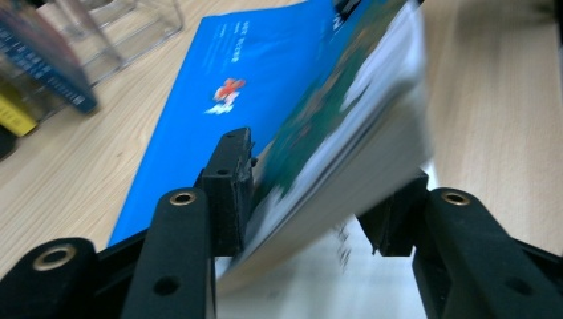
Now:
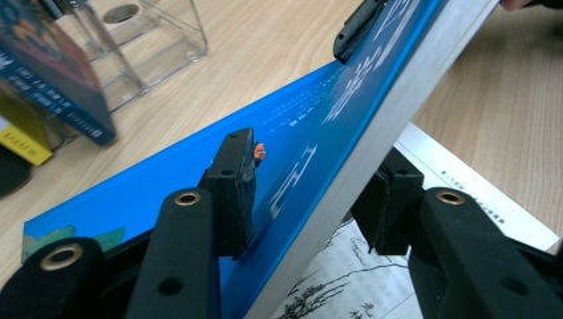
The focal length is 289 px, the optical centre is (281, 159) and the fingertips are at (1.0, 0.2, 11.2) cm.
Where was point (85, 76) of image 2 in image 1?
[64, 53]
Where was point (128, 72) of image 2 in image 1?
[108, 50]
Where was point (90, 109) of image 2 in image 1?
[71, 77]
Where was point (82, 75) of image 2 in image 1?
[61, 51]
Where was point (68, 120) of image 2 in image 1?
[49, 86]
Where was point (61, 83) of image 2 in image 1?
[40, 50]
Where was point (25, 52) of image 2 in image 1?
[1, 19]
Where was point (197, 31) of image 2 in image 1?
[173, 10]
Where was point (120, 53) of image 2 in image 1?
[101, 34]
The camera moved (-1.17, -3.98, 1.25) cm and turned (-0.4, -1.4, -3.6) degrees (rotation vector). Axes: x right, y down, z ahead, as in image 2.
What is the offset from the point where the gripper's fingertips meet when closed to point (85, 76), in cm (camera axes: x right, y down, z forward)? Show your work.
Same point in image 1: (64, 53)
Lens distortion: small
Without the rotation = (64, 53) rotated by (0.4, 1.4, 3.6) degrees = (81, 40)
Disparity in y = 40 - 76 = -36 px
Pixels from centre = 40 - 159 = -119 px
Depth = (focal length × move down - pixels from centre × move ahead) / disparity = (289 × (-3.98) - (-119) × 1.25) / (-36) = (-1150.22 - (-148.75)) / (-36) = -1001.47 / (-36) = 27.8 cm
Right of the camera ≈ -19.0 cm
Down from the camera ≈ -8.1 cm
From the fingertips = (right, down, depth) - fingertips = (-19.0, -8.1, 27.8) - (1.0, 0.2, 11.2) = (-20.0, -8.3, 16.6) cm
Would the fingertips close on that exact spot? no
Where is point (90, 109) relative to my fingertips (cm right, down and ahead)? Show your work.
Same point in image 1: (71, 77)
Lens distortion: small
Without the rotation = (71, 77) rotated by (0.4, 1.4, 3.6) degrees = (87, 64)
Disparity in y = 64 - 109 = -45 px
Pixels from centre = 64 - 159 = -95 px
Depth = (focal length × move down - pixels from centre × move ahead) / disparity = (289 × (-3.98) - (-95) × 1.25) / (-45) = (-1150.22 - (-118.75)) / (-45) = -1031.47 / (-45) = 22.9 cm
Right of the camera ≈ -15.3 cm
Down from the camera ≈ -4.0 cm
From the fingertips = (right, down, depth) - fingertips = (-15.3, -4.0, 22.9) - (1.0, 0.2, 11.2) = (-16.3, -4.2, 11.7) cm
Would the fingertips close on that exact spot? no
